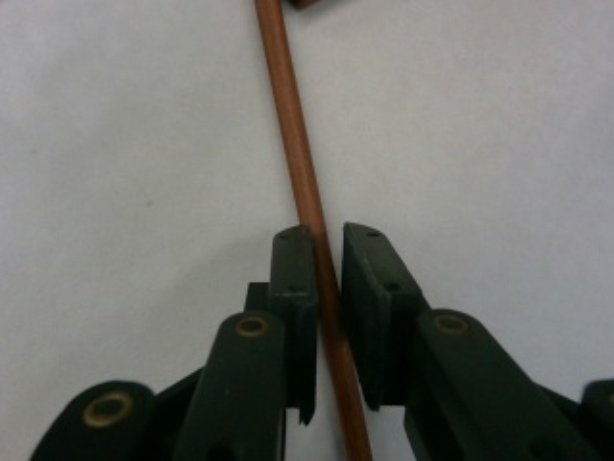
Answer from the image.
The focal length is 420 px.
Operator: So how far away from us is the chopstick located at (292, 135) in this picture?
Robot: 4.6 inches
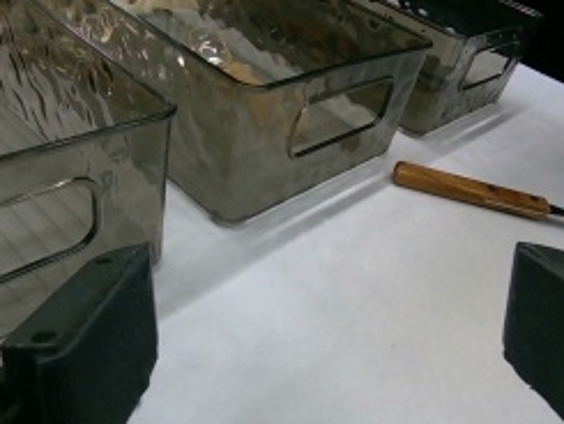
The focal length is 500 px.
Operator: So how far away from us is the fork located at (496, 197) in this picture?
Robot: 12.1 inches
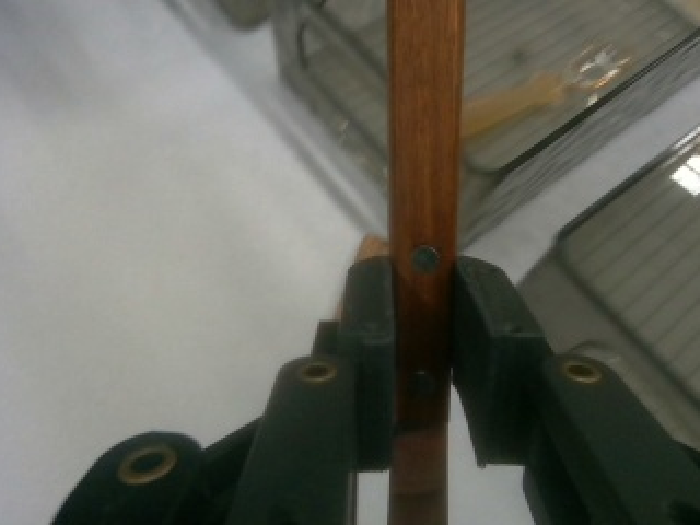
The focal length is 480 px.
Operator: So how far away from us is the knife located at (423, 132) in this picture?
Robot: 3.2 inches
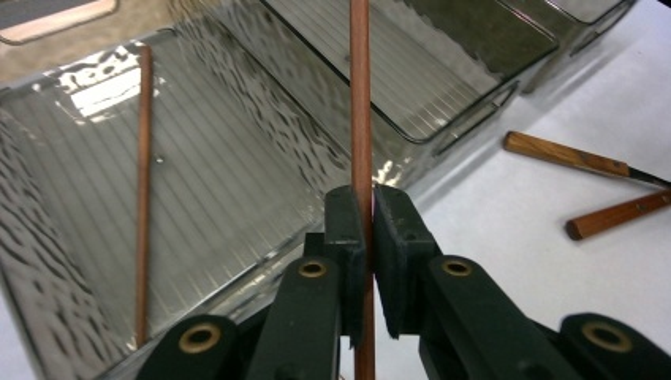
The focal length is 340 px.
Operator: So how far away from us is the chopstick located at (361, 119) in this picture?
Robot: 3.8 inches
